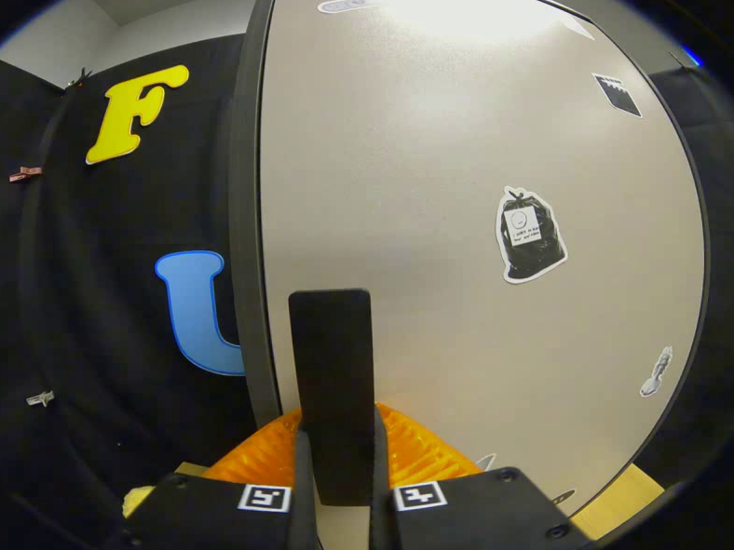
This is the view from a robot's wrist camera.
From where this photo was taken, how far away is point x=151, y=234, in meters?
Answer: Roughly 0.545 meters
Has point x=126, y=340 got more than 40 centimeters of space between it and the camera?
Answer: Yes
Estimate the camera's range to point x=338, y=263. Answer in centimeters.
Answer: Roughly 15.1 centimeters
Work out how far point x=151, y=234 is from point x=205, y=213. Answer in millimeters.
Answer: Roughly 144 millimeters
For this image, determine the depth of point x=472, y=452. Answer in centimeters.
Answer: Roughly 16.2 centimeters
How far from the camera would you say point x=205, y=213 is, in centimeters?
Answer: Roughly 56.3 centimeters
